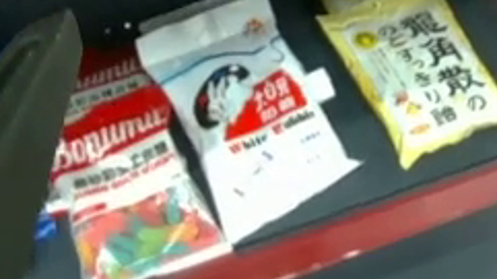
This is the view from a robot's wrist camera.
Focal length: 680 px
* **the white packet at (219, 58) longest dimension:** 0.211 meters
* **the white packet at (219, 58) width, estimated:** 0.120 meters
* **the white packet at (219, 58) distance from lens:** 0.658 meters
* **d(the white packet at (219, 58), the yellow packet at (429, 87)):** 0.208 meters
